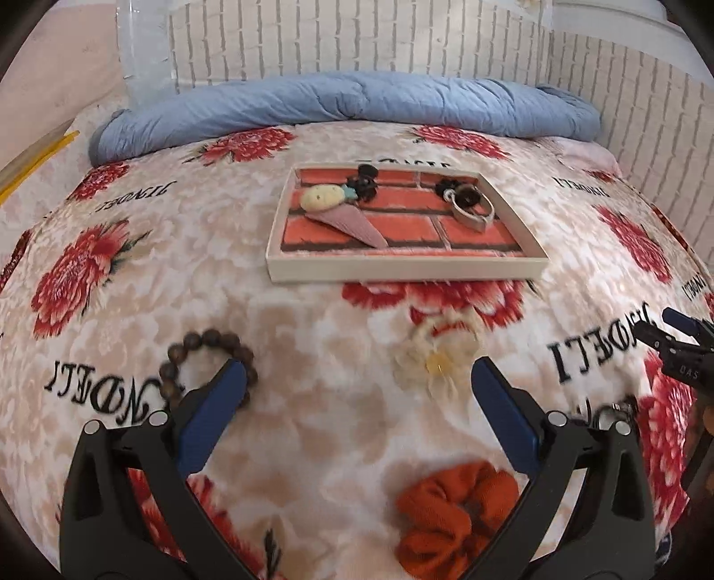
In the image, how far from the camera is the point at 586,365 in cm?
21.3

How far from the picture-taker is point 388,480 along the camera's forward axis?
0.157 metres

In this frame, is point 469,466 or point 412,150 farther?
point 412,150

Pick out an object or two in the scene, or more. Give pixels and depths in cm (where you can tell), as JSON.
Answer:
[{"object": "cream scrunchie", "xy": [435, 357], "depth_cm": 20.5}, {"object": "tray", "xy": [401, 267], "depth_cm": 27.2}, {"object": "orange scrunchie", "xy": [450, 513]}, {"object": "hair clip", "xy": [343, 216], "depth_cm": 32.9}, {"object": "bead bracelet", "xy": [196, 357]}]

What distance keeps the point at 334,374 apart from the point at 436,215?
0.272 meters

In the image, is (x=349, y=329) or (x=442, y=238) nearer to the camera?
(x=349, y=329)

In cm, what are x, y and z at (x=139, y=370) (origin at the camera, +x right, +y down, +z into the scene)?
(-21.0, 8.3, 19.5)

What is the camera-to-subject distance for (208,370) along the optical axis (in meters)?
0.210

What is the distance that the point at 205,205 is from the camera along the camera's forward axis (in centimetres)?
39.0

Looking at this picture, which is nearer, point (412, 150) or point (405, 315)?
point (405, 315)

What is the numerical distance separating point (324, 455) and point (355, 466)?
24 millimetres

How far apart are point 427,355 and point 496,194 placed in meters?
0.325

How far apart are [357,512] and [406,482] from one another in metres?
0.040

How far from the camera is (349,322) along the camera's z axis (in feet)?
0.831

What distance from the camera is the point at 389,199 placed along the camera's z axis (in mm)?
401

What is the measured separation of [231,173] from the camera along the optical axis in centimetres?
47.1

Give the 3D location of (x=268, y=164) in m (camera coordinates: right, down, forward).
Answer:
(-0.178, -0.241, 0.498)

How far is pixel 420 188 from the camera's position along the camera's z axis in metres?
0.435
